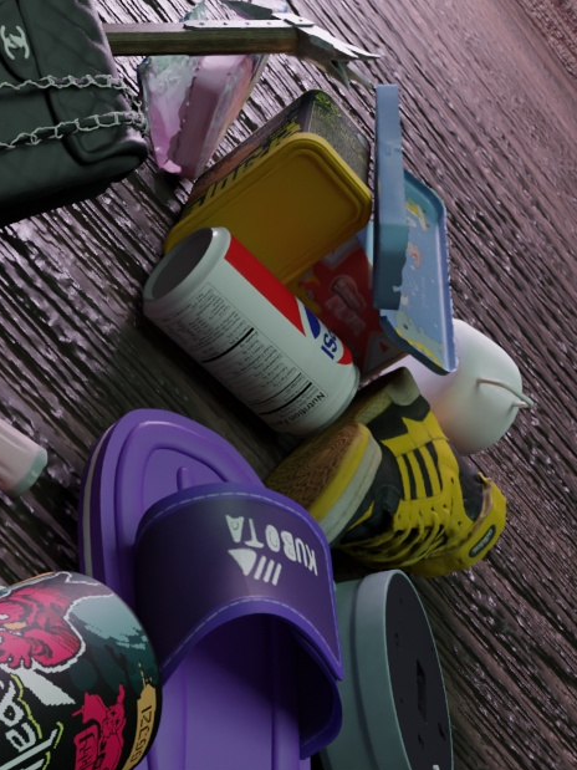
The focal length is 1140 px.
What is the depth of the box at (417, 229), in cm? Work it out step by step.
Opposite edges: (397, 86), (416, 357)
True size ≈ 18.1 cm
Size in pixels = √((416 − 397)² + (357 − 86)²) = 272 px
Depth = focal length × true size / size in pixels = 1140 × 18.1 / 272 = 75.9 cm
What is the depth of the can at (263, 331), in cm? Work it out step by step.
Opposite edges: (166, 253), (337, 417)
True size ≈ 14.5 cm
Size in pixels = √((337 − 166)² + (417 − 253)²) = 237 px
Depth = focal length × true size / size in pixels = 1140 × 14.5 / 237 = 69.7 cm
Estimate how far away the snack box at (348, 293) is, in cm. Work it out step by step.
Opposite edges: (327, 255), (403, 357)
True size ≈ 8.9 cm
Size in pixels = √((403 − 327)² + (357 − 255)²) = 127 px
Depth = focal length × true size / size in pixels = 1140 × 8.9 / 127 = 79.9 cm
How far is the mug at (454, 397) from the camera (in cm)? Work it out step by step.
Opposite edges: (407, 356), (492, 446)
True size ≈ 9.3 cm
Size in pixels = √((492 − 407)² + (446 − 356)²) = 124 px
Depth = focal length × true size / size in pixels = 1140 × 9.3 / 124 = 85.5 cm
